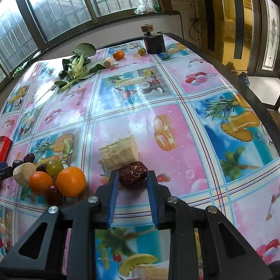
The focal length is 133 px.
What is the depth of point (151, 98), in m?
0.199
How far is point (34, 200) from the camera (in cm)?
14.7
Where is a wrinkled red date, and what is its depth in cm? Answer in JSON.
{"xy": [133, 175], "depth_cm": 12.2}
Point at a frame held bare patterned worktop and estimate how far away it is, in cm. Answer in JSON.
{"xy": [230, 140], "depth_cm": 12.7}
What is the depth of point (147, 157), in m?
0.147
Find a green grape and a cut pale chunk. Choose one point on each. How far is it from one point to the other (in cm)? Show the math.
Green grape: at (54, 167), depth ≈ 14.6 cm
Cut pale chunk: at (119, 153), depth ≈ 12.8 cm
Gap in the image plane ≈ 8.9 cm
Depth gap = 14.6 − 12.8 = 1.8 cm
Distance = √(gap in the image plane² + depth gap²) = √(8.9² + 1.8²) = 9.1 cm
